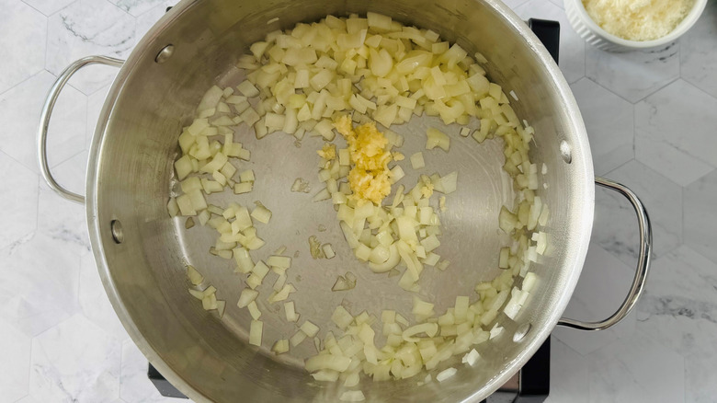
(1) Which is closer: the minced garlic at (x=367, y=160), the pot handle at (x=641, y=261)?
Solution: pot handle
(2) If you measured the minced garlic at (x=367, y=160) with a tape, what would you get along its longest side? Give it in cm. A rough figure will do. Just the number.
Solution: 6
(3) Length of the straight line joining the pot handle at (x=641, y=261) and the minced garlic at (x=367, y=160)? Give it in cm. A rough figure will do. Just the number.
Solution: 18
